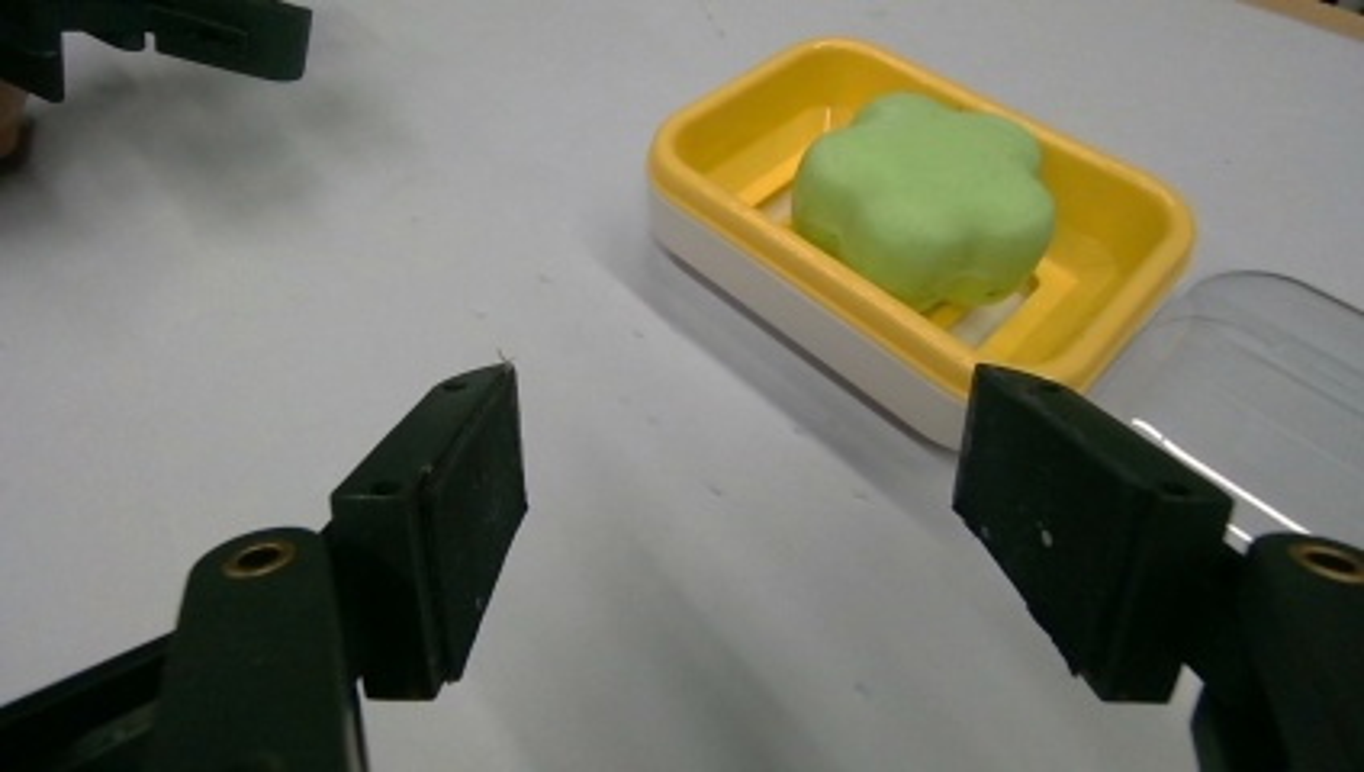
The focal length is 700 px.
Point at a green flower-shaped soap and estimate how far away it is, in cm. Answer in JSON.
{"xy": [921, 201], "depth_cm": 16.4}
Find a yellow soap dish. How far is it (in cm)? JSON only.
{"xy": [731, 143], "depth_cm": 21.4}
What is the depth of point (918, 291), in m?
0.169
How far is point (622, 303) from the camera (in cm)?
20.7
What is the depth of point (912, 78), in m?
0.214
